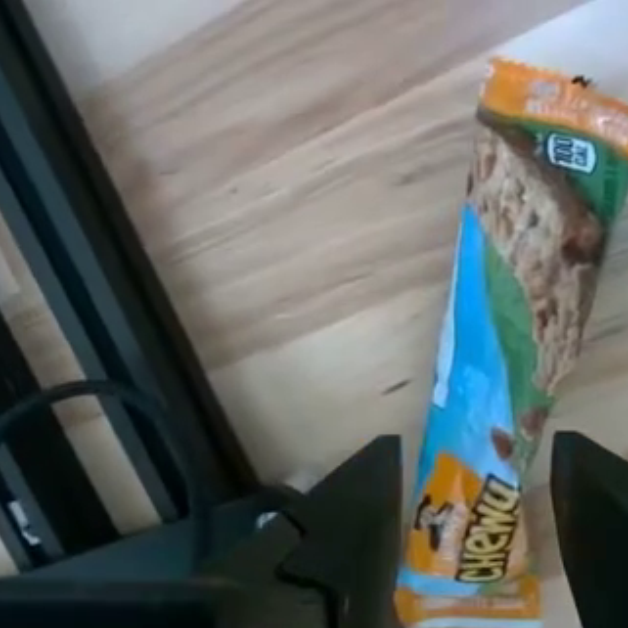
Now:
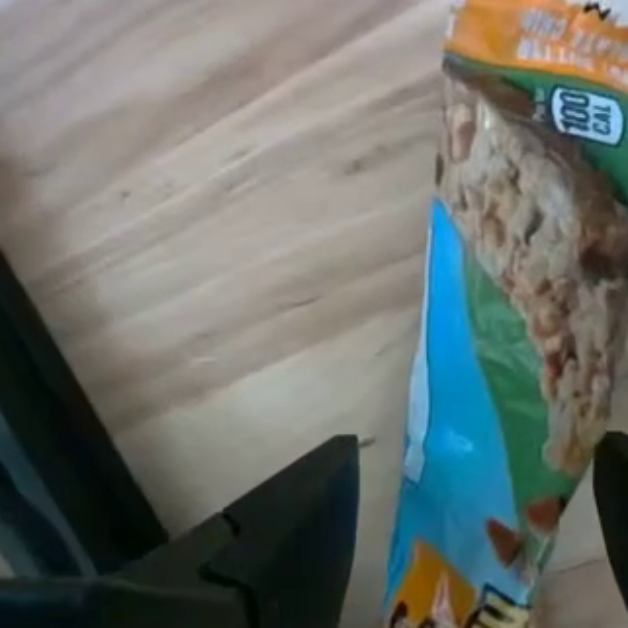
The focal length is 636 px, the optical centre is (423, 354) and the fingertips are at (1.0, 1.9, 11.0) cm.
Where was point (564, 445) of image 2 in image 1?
[547, 373]
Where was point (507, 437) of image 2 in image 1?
[508, 369]
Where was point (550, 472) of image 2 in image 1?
[537, 391]
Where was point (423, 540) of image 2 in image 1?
[444, 449]
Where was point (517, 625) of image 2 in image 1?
[510, 503]
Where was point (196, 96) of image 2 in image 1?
[292, 123]
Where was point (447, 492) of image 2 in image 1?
[463, 411]
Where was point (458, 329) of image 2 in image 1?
[478, 295]
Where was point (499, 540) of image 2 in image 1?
[499, 442]
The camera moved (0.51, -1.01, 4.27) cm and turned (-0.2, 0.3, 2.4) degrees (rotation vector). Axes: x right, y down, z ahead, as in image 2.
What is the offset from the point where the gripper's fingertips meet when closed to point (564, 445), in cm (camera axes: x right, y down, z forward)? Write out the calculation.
Same point in image 1: (547, 373)
Lens distortion: small
Corrected for the turn = (547, 373) rotated by (0.2, -0.3, -2.4) degrees = (544, 366)
Shift in y = 366 - 445 = -79 px
Pixels from centre = 366 - 354 = 12 px
Depth = (focal length * move down - pixels from centre * move ahead) / shift = (636 * (-1.01) - 12 * 4.27) / (-79) = (-642.36 - 51.24) / (-79) = -693.6 / (-79) = 8.8 cm
Right of the camera = (x - centre x) * depth / focal length = (564 - 423) * 8.8 / 636 = 2.0 cm
Down from the camera = (y - centre y) * depth / focal length = (445 - 354) * 8.8 / 636 = 1.3 cm
Offset = (right, down, depth) - fingertips = (2.0, 1.3, 8.8) - (1.0, 1.9, 11.0) = (1.0, -0.6, -2.2) cm
Would the fingertips close on that exact spot? maybe
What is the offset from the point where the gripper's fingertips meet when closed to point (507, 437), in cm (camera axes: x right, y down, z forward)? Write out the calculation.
Same point in image 1: (508, 369)
Lens distortion: small
Corrected for the turn = (508, 369) rotated by (0.2, -0.3, -2.4) degrees = (505, 363)
Shift in y = 363 - 437 = -74 px
Pixels from centre = 363 - 354 = 9 px
Depth = (focal length * move down - pixels from centre * move ahead) / shift = (636 * (-1.01) - 9 * 4.27) / (-74) = (-642.36 - 38.43) / (-74) = -680.79 / (-74) = 9.2 cm
Right of the camera = (x - centre x) * depth / focal length = (507 - 423) * 9.2 / 636 = 1.2 cm
Down from the camera = (y - centre y) * depth / focal length = (437 - 354) * 9.2 / 636 = 1.2 cm
Offset = (right, down, depth) - fingertips = (1.2, 1.2, 9.2) - (1.0, 1.9, 11.0) = (0.2, -0.7, -1.8) cm
Would the fingertips close on that exact spot? maybe
